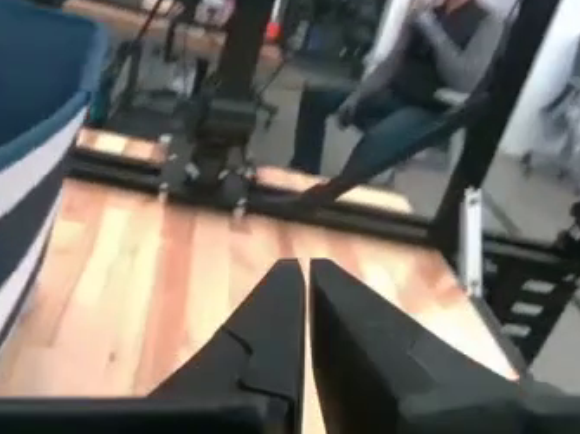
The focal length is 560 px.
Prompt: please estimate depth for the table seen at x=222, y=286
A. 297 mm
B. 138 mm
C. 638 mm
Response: C

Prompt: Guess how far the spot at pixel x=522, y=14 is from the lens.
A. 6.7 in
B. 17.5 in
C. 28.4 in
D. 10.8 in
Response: C

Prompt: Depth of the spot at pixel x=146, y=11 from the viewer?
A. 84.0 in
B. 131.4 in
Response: A

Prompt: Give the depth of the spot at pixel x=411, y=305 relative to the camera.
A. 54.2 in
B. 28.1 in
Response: B

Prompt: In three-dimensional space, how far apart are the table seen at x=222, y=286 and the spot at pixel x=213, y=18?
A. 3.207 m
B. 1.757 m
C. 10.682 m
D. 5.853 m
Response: B

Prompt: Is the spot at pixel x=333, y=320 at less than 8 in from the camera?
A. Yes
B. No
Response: A

